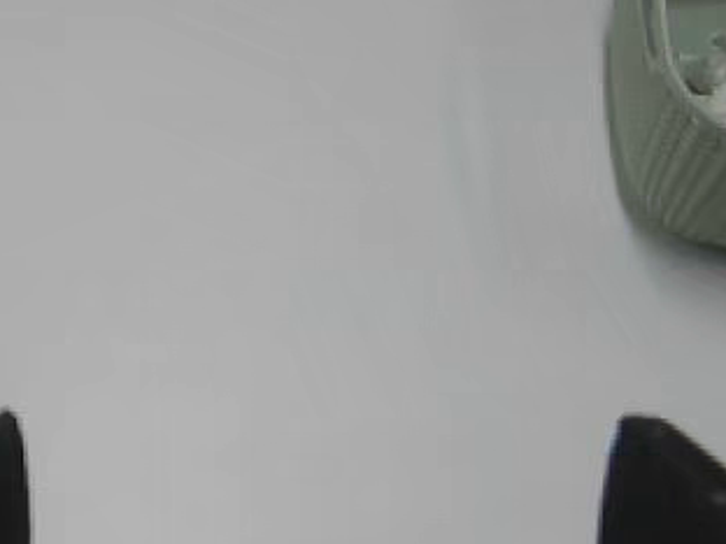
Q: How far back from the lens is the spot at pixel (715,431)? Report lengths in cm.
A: 43.3 cm
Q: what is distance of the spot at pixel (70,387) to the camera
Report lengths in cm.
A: 41.9 cm
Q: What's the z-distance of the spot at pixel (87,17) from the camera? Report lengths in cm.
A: 49.5 cm
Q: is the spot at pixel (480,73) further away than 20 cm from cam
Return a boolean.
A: true
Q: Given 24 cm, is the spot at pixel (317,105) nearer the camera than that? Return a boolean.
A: false
